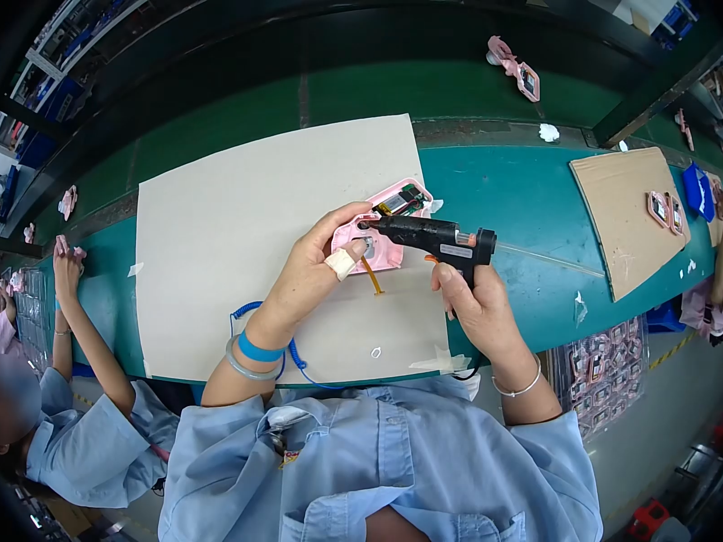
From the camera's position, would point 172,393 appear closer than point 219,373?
No

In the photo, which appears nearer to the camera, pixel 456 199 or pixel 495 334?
pixel 495 334

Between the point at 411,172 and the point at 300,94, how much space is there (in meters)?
0.242

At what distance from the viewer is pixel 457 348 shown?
329 millimetres

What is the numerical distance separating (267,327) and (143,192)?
38.7 centimetres

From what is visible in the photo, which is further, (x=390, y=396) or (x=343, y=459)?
(x=390, y=396)

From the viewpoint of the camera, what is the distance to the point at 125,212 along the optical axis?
0.388 meters

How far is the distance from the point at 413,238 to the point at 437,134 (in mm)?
210

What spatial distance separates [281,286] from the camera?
25.6cm

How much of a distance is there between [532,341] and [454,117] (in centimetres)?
35.4

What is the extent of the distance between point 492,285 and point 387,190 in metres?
0.182

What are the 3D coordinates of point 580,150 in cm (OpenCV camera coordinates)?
(37.9, -20.6, 33.4)

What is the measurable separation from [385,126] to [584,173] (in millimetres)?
333

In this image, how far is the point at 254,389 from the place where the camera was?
287 mm

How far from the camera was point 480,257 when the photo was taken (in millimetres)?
223

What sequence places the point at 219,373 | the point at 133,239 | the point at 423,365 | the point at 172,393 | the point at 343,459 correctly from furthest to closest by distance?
the point at 172,393, the point at 133,239, the point at 423,365, the point at 219,373, the point at 343,459

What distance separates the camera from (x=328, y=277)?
25.2 cm

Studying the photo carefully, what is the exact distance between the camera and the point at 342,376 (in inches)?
13.08

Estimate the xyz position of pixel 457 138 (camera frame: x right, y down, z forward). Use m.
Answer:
(0.138, -0.193, 0.354)

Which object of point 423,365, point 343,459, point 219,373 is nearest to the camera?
point 343,459

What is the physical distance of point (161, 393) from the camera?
18.65 inches

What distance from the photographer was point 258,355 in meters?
0.274

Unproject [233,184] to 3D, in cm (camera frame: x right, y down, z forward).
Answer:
(-19.1, -12.7, 36.7)
